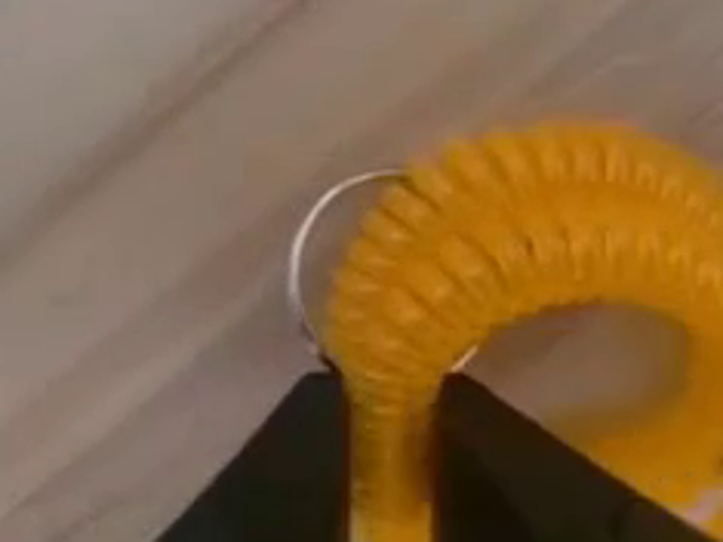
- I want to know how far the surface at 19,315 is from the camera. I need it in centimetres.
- Around 11.2 centimetres.
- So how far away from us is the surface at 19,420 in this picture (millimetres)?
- About 115 millimetres from the camera.
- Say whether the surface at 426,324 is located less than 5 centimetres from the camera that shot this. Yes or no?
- no
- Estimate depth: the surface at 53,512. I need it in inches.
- Looks like 4.7 inches.
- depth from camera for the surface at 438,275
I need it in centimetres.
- 10.1 centimetres.
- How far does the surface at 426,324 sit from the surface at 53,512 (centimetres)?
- approx 5.3 centimetres
